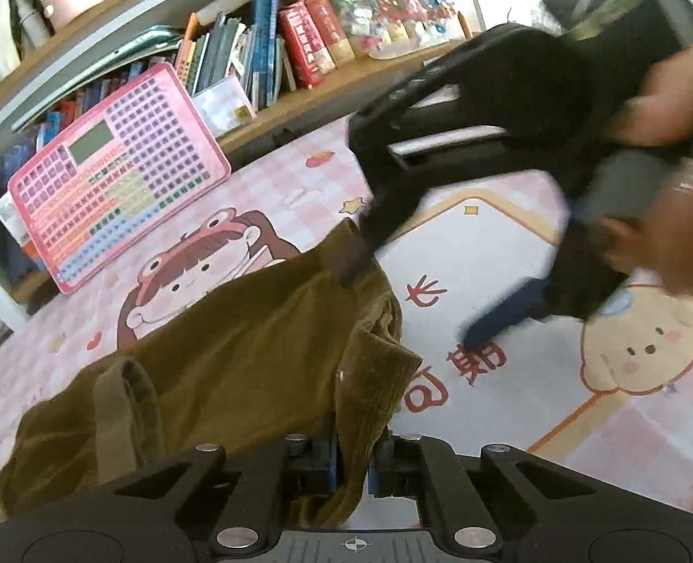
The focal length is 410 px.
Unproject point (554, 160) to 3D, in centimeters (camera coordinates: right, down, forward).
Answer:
(7.4, -4.5, 12.8)

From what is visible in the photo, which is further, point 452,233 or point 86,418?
point 452,233

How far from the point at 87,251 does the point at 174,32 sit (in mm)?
350

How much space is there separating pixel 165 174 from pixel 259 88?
208mm

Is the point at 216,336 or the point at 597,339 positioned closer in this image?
the point at 597,339

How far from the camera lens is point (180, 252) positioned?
440 millimetres

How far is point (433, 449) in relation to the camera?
9.3cm

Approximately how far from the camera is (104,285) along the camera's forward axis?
0.469 meters

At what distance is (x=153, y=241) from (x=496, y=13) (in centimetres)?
62.1

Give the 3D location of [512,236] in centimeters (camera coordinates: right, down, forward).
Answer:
(11.8, -3.4, 27.2)

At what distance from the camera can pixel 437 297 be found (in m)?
0.257

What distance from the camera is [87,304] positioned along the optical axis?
0.455 m

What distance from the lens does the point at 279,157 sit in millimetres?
533

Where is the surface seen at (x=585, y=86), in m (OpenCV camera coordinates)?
(0.080, -0.069, 0.109)

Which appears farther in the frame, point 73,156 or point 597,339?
point 73,156

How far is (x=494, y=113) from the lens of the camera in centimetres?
12.2

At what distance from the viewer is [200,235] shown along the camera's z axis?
1.476 feet

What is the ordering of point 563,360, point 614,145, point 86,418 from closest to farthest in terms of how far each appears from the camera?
1. point 614,145
2. point 563,360
3. point 86,418

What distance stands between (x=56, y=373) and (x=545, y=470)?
19.14 inches

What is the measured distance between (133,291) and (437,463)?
1.417ft

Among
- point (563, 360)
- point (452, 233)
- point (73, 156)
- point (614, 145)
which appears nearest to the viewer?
point (614, 145)

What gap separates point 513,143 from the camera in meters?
0.129

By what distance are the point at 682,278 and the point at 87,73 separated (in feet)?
2.119
